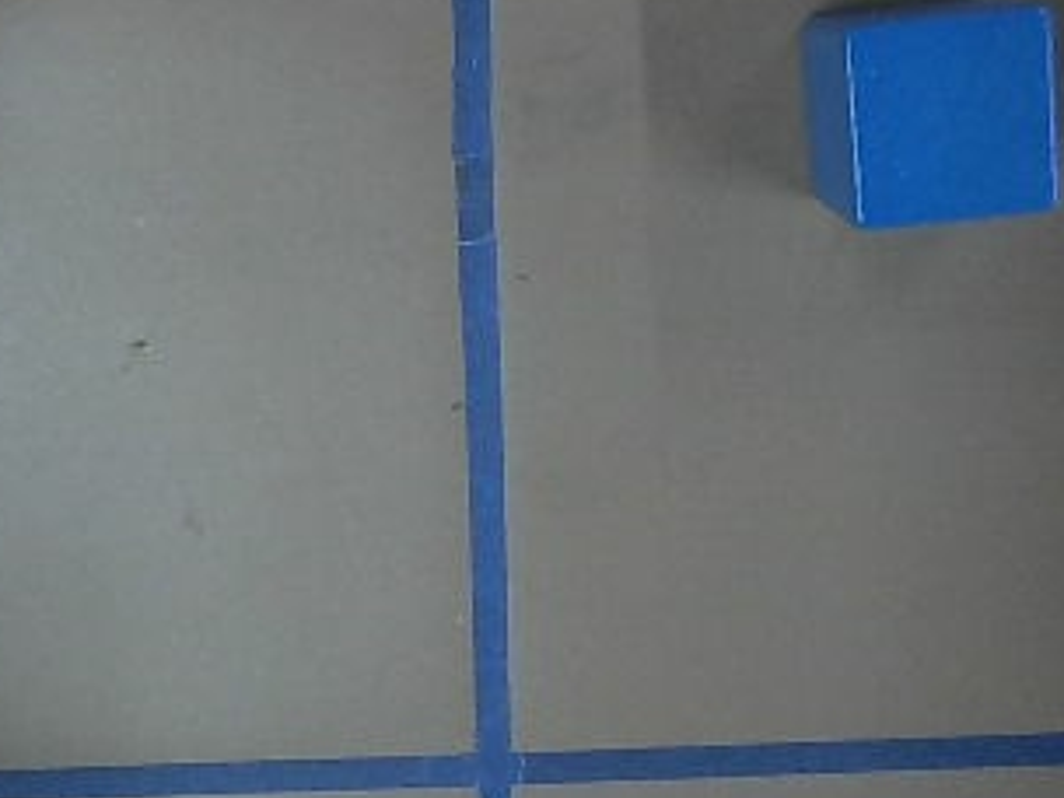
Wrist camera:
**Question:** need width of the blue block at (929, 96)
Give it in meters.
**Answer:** About 0.059 m.

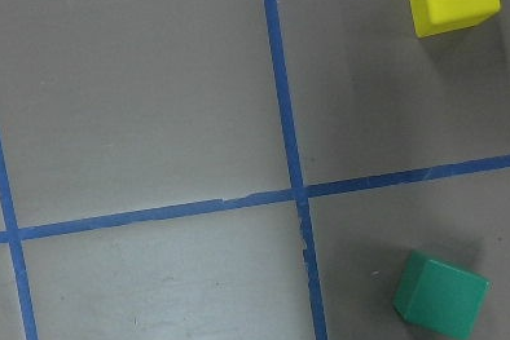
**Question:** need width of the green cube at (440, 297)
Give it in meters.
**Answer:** About 0.060 m.

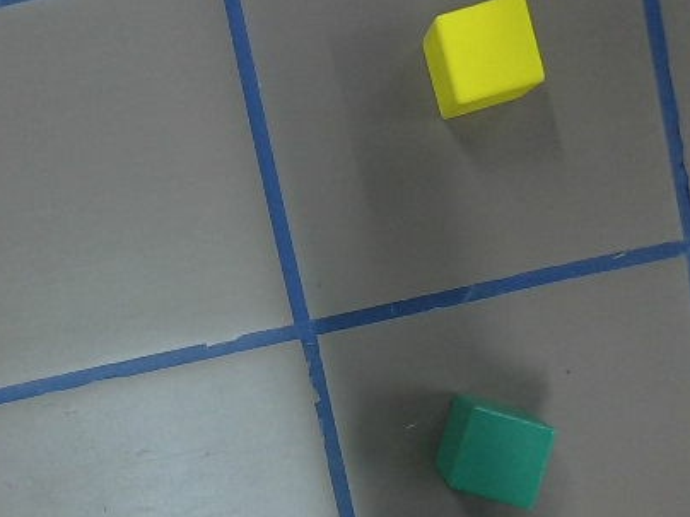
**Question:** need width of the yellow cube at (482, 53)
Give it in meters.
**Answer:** About 0.059 m.

